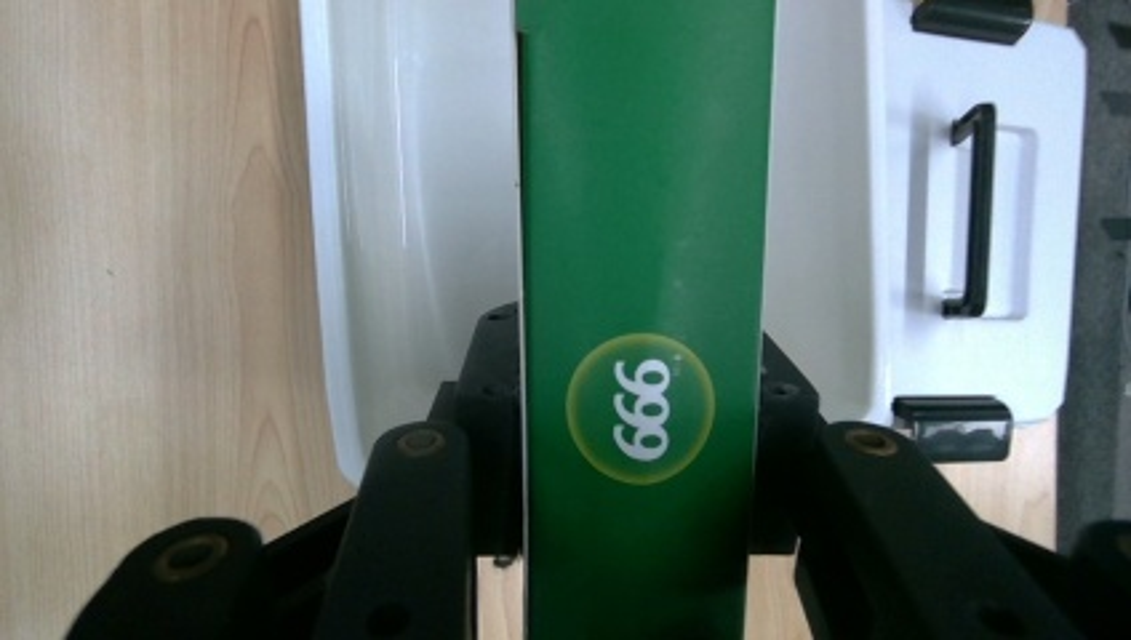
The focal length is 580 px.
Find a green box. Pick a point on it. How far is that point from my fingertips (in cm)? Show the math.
Where the fingertips would meet: at (610, 353), depth ≈ 11.2 cm
Green box: at (641, 73), depth ≈ 6.2 cm
Forward = object depth - fingertip depth = 6.2 - 11.2 = -5.0 cm
Right of the fingertips ≈ -0.1 cm
Down from the fingertips ≈ -3.3 cm
Total distance = √(forward² + right² + down²) = √((-5.0)² + (-0.1)² + (-3.3)²) = 6.0 cm
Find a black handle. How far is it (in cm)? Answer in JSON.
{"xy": [980, 121], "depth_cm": 27.8}
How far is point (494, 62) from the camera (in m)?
0.286
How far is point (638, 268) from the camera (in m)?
0.066
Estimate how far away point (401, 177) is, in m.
0.279
